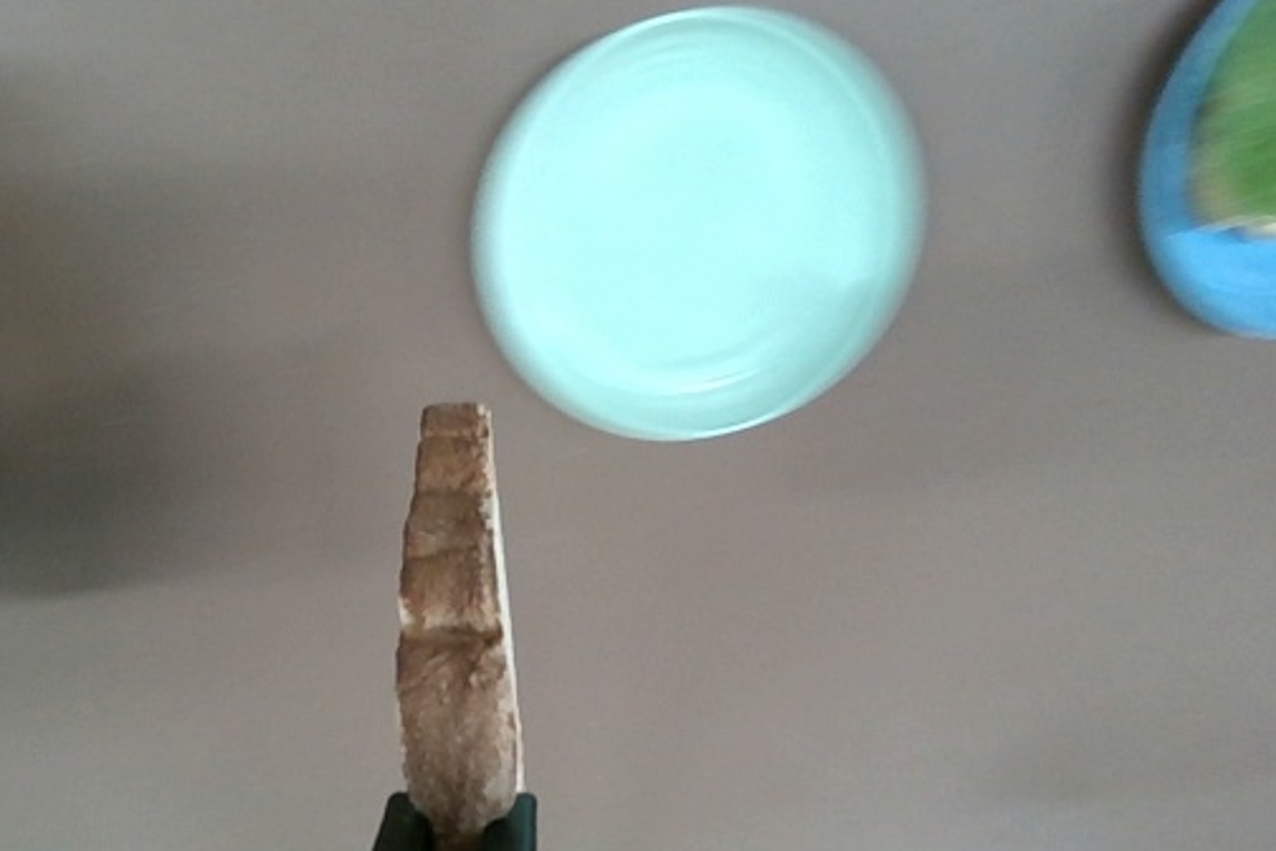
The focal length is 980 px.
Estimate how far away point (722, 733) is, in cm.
62.7
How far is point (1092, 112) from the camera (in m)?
0.47
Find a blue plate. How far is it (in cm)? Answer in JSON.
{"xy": [1251, 284], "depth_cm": 49.5}
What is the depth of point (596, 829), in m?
0.66
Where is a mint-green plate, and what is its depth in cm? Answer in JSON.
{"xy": [700, 229], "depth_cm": 47.6}
